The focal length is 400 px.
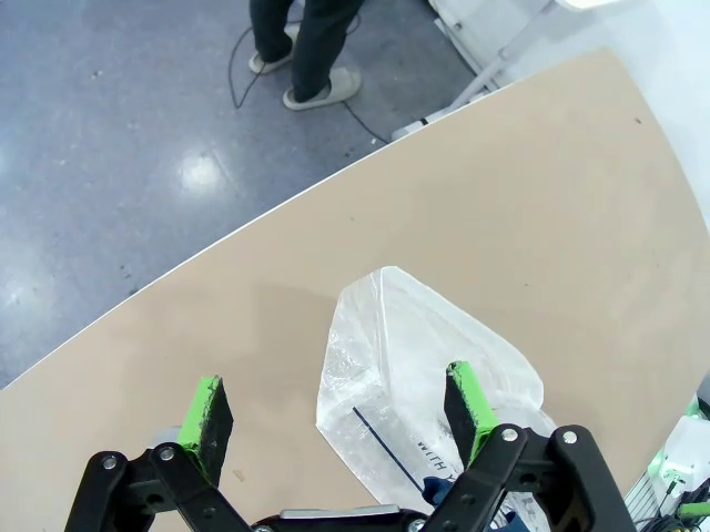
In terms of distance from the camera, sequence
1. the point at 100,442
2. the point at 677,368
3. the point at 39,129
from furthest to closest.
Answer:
the point at 39,129
the point at 677,368
the point at 100,442

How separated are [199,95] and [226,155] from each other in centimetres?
26.3

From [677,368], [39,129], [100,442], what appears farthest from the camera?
[39,129]

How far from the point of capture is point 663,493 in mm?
606

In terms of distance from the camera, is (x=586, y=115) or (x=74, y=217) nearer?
(x=586, y=115)

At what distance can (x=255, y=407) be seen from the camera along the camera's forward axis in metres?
0.343

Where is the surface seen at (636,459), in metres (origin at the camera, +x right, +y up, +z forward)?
(0.415, -0.278, 0.443)

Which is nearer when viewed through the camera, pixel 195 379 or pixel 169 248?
pixel 195 379

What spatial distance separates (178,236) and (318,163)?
1.686 ft

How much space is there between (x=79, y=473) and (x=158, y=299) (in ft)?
0.658

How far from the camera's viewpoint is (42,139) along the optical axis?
108.7 centimetres

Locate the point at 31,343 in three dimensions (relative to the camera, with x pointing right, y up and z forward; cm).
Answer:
(-109.1, -24.2, 102.9)

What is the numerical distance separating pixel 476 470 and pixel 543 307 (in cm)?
38.9

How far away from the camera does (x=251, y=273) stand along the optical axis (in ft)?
1.173

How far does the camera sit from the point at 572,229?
0.449 meters

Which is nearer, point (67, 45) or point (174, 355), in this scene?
point (174, 355)

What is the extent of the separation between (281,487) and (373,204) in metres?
0.288

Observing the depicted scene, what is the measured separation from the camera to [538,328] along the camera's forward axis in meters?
0.420

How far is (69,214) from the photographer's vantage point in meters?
1.087

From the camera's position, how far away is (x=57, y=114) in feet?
3.634

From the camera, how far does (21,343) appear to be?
1.020 meters

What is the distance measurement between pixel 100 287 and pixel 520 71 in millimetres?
1700

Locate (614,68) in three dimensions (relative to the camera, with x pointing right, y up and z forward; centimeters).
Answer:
(44.4, 34.9, 52.5)
